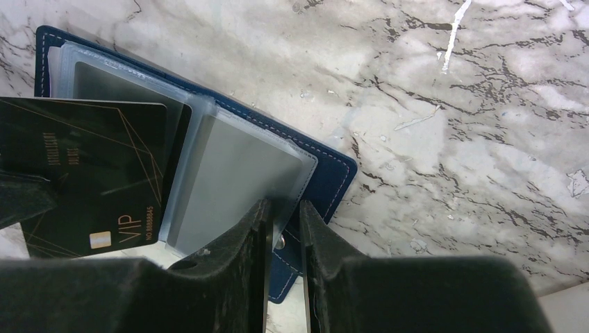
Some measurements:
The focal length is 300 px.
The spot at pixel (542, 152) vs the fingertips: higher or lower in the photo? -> higher
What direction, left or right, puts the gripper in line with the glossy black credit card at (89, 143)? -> left
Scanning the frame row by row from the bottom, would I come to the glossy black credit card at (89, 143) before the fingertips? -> no
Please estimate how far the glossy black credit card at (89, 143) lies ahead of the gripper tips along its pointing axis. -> 6 mm
